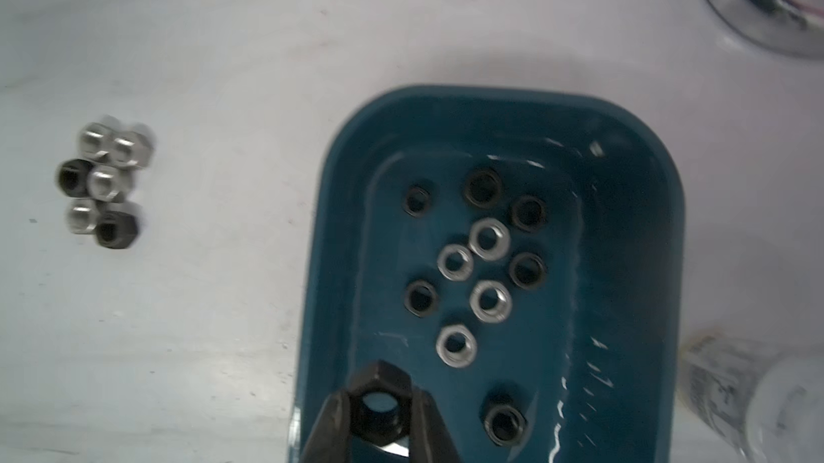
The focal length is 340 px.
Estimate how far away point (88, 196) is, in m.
0.24
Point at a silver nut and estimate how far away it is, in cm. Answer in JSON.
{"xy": [109, 182], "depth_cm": 24.2}
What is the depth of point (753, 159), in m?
0.20
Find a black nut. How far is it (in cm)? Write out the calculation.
Pixel: (116, 232)
Edge pixels: (116, 211), (116, 248)
Apparent size = 248 - 211 = 37 px
True size ≈ 2.5 cm
Distance = focal length * true size / apparent size = 340 * 2.5 / 37 = 23.0 cm
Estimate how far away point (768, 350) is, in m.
0.16
